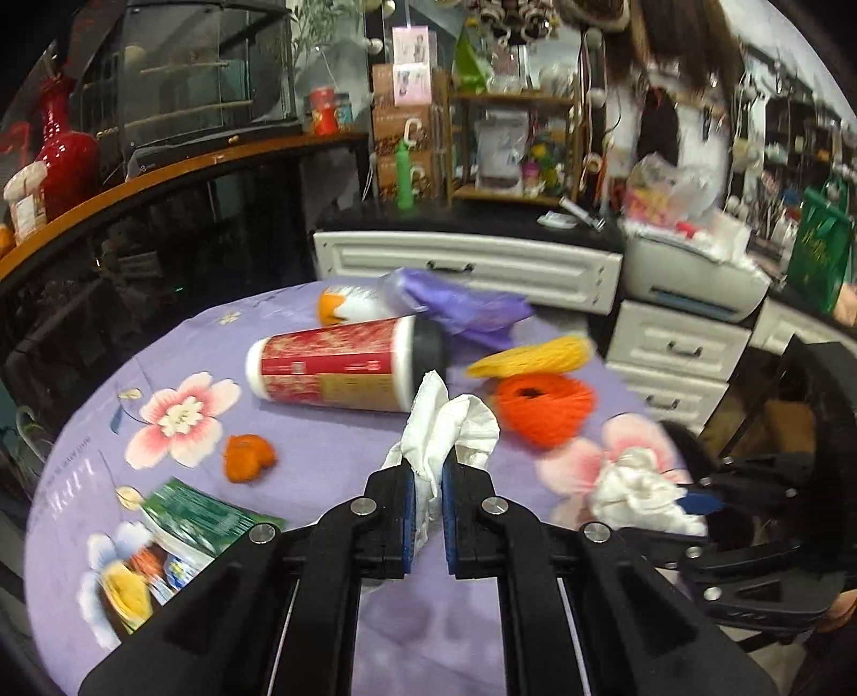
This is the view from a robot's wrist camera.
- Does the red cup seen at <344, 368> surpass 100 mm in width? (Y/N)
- N
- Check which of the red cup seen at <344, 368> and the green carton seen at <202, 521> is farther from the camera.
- The red cup is deeper.
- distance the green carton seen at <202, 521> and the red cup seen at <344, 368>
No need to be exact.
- It comes to 16 cm.
